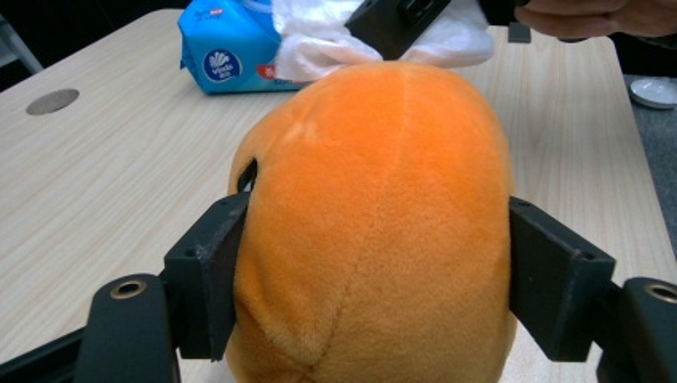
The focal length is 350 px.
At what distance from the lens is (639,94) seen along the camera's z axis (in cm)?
120.7

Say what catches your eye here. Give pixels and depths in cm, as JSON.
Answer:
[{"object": "plush", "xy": [376, 224], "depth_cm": 6.5}]

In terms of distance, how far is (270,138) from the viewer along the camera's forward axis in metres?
0.086

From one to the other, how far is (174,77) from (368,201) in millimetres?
367

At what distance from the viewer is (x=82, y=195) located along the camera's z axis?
0.252m

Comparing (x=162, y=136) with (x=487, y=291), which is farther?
(x=162, y=136)

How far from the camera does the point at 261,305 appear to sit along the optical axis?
0.230 feet

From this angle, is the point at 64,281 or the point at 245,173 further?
the point at 64,281

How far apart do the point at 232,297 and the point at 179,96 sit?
313 mm

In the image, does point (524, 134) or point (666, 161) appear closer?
point (524, 134)

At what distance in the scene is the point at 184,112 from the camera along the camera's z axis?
314mm

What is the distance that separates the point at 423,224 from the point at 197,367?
14.8 cm

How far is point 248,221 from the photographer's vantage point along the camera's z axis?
0.078 metres

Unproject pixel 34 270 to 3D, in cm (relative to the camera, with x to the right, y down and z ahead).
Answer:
(-18.5, 4.8, 20.9)

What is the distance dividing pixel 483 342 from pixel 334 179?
46mm

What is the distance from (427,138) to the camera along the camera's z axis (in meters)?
0.071

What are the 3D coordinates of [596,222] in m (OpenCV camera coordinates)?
(0.147, 0.018, 0.196)

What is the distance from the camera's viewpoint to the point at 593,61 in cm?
31.1
